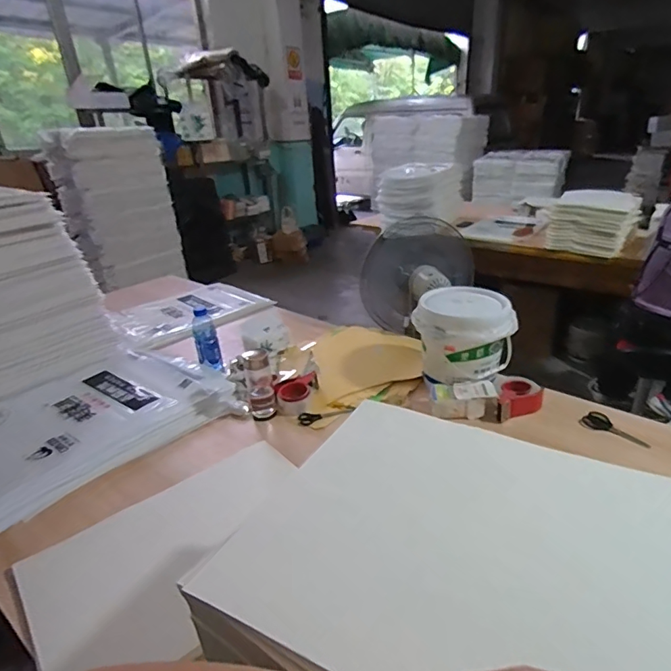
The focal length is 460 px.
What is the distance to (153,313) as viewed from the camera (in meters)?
1.97

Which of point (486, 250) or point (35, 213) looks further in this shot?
point (486, 250)

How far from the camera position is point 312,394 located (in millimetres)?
1329

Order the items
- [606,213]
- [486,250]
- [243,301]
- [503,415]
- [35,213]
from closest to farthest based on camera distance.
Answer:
1. [503,415]
2. [35,213]
3. [243,301]
4. [606,213]
5. [486,250]

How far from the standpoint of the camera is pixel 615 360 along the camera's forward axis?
2.48m

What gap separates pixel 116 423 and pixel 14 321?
424 millimetres

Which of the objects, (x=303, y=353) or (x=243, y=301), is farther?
(x=243, y=301)

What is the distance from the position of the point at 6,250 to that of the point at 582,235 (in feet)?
8.12

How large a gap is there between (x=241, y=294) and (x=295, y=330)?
1.891ft

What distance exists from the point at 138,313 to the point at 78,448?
920 mm

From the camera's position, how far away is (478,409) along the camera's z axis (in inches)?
46.55

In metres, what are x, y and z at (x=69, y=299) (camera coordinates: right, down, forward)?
(-0.764, -0.096, 1.429)

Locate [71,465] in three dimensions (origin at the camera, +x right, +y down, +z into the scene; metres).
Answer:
(-0.586, 0.296, 1.079)

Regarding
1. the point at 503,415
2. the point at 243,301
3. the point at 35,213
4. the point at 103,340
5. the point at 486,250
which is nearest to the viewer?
the point at 503,415

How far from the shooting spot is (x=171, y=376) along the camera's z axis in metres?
1.41

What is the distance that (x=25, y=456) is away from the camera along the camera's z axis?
1136 millimetres

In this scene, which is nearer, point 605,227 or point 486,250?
point 605,227

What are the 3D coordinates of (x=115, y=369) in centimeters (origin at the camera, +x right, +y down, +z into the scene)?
(-69.2, 11.5, 154.1)

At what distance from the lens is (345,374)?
1.42 meters

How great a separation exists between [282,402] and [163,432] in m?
0.31

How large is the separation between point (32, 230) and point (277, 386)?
0.76m

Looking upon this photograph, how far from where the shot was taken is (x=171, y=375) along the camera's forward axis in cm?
141.3

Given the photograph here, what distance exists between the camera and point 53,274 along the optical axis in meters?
1.38
